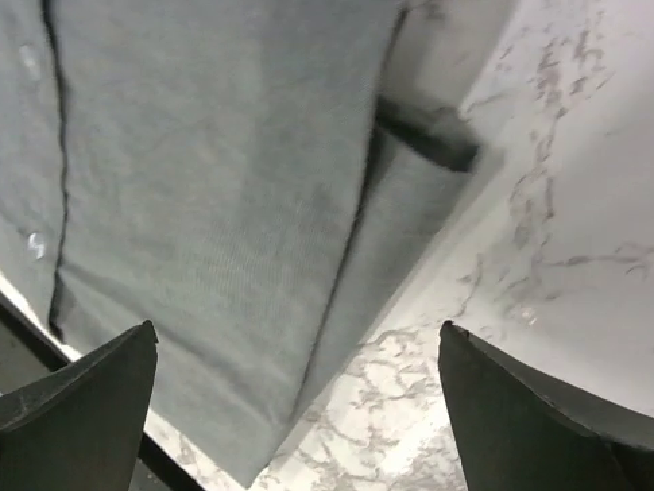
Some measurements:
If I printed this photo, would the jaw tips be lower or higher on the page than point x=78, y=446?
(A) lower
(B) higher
B
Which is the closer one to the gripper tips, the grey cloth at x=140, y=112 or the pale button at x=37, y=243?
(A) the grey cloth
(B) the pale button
A
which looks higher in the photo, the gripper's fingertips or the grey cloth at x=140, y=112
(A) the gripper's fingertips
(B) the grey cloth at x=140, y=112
B
